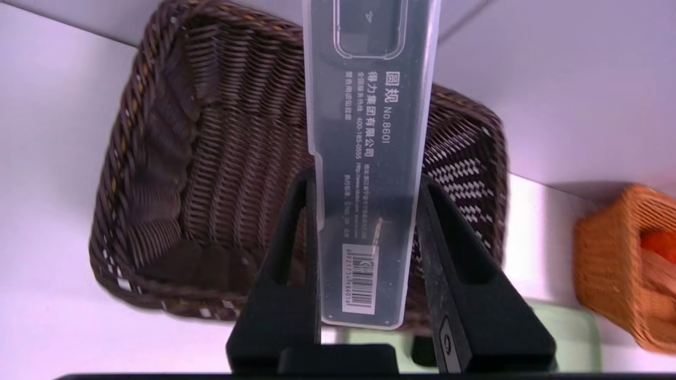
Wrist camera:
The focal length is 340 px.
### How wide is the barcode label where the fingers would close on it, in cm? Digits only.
1.6

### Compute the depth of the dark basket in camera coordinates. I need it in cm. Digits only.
29.4

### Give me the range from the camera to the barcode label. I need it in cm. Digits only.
15.3

